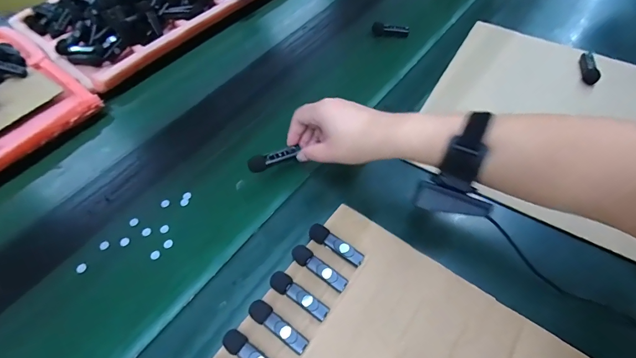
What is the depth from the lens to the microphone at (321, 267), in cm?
35.6
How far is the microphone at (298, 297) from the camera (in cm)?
34.0
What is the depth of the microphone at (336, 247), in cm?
37.0
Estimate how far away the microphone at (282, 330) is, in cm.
32.4
